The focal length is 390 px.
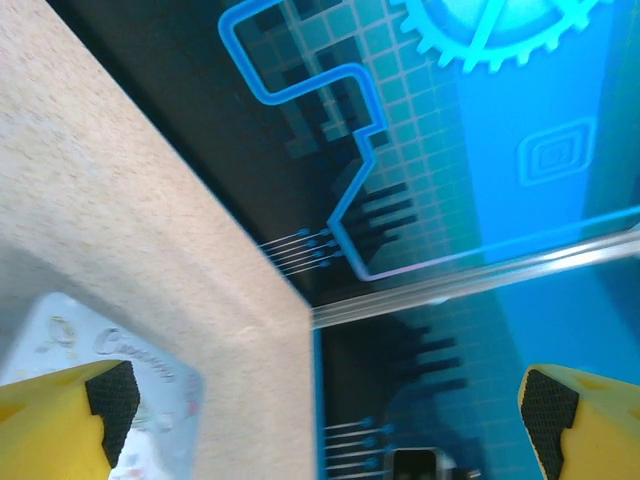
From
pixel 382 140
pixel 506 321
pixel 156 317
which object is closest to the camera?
pixel 156 317

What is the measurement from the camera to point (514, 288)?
82.6cm

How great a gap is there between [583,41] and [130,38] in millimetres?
572

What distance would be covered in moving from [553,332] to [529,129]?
0.40 metres

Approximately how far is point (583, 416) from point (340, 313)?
871mm

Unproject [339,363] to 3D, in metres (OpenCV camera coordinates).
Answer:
(0.044, 0.282, 0.884)

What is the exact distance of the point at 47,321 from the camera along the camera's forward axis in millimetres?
240

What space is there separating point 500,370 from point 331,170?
0.50 metres

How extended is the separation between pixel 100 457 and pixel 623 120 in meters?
0.76

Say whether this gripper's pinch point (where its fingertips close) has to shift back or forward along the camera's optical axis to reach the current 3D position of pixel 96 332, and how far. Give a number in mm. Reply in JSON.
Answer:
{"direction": "forward", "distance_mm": 177}

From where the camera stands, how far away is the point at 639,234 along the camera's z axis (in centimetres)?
76.6

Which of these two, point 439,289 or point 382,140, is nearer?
point 382,140

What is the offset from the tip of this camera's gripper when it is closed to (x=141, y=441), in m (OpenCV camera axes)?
(-0.131, 0.113, 0.187)

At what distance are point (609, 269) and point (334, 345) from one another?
59.4 cm

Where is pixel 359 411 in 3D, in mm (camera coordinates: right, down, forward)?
(82, 356, 802)

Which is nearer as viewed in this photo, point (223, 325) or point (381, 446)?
point (223, 325)

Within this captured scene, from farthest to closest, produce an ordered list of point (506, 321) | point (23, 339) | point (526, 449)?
point (506, 321), point (526, 449), point (23, 339)

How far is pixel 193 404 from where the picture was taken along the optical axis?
342 mm

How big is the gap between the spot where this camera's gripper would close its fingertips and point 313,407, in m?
0.76

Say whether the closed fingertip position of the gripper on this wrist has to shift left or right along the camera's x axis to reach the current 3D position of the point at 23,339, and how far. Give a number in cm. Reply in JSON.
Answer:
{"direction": "left", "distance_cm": 17.4}

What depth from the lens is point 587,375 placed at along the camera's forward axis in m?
0.08

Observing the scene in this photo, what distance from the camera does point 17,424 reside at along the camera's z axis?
6.3 cm

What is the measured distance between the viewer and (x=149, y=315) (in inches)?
16.80

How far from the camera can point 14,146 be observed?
332 mm

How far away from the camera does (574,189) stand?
0.69 metres

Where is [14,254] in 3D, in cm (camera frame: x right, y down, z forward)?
(-24.4, 1.2, 30.7)

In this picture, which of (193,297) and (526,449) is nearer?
(193,297)
